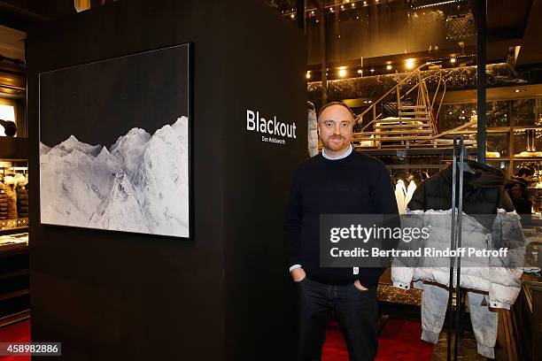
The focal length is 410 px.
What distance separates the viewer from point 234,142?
214cm

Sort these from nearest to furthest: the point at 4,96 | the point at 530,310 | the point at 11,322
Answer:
the point at 530,310 → the point at 11,322 → the point at 4,96

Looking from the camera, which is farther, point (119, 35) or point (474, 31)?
point (474, 31)

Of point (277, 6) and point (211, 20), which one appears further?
point (277, 6)

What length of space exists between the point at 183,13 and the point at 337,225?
4.62 feet

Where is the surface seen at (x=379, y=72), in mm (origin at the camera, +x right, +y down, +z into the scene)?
(1429, -1429, 5352)

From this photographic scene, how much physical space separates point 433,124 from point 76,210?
2.94 m

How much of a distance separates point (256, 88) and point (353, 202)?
2.80ft

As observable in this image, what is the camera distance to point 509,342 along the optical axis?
3355 mm

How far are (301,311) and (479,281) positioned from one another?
130 centimetres

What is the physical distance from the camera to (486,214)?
107 inches

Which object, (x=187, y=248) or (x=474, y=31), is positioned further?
(x=474, y=31)

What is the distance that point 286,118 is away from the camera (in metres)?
2.70

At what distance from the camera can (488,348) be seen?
9.39ft

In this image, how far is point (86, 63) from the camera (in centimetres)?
259

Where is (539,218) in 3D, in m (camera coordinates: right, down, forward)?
(3.29, 0.46, 4.97)

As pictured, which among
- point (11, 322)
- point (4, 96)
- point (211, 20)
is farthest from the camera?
point (4, 96)

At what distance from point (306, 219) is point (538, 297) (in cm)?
150

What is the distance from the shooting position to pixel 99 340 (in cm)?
257

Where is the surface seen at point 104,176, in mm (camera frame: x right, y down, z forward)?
(-1016, -24, 2486)

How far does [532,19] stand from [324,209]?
112 inches

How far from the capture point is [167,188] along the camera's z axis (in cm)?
220

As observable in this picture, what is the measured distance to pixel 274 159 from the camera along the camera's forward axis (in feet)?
8.34
